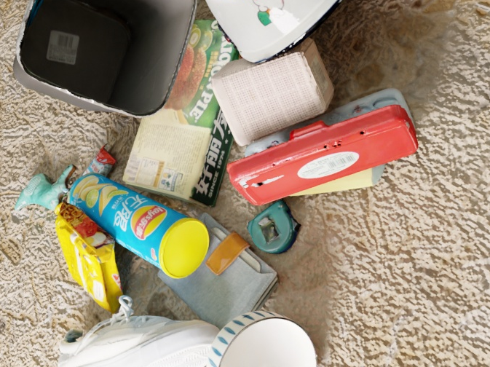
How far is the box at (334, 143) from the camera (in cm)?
74.2
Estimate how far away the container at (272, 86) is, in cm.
77.5
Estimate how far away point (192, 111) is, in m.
0.844
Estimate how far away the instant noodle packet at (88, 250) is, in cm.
85.1
